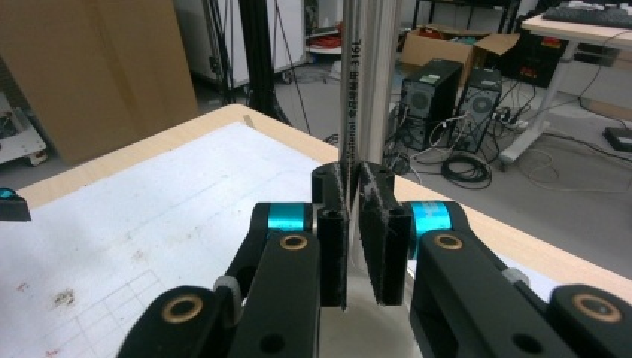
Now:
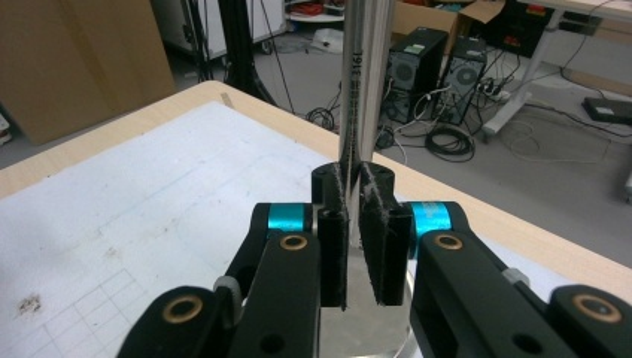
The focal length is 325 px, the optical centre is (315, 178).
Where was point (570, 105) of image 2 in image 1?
[590, 134]
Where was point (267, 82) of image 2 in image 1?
[286, 109]
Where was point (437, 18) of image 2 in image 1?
[452, 50]
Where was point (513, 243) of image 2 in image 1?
[525, 259]
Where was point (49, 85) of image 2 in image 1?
[85, 110]
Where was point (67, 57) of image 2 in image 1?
[103, 84]
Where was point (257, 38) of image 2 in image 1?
[278, 68]
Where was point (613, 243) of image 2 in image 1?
out of view
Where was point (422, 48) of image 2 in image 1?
[437, 78]
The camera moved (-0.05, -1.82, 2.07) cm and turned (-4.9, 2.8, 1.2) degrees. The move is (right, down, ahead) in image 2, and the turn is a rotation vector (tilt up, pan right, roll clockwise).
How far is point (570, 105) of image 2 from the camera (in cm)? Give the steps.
In image 1: (590, 134)
Lens distortion: small
Without the rotation = (590, 134) rotated by (4.9, -2.8, -1.2) degrees = (567, 102)
Shift in x = 567 − 570 = -3 px, too small to triangulate
Estimated depth ≈ 182.4 cm
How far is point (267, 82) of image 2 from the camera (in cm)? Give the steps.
In image 1: (286, 109)
Lens distortion: small
Without the rotation = (286, 109) rotated by (4.9, -2.8, -1.2) degrees = (267, 80)
Shift in y = 80 − 82 = -2 px, too small to triangulate
Estimated depth ≈ 201.6 cm
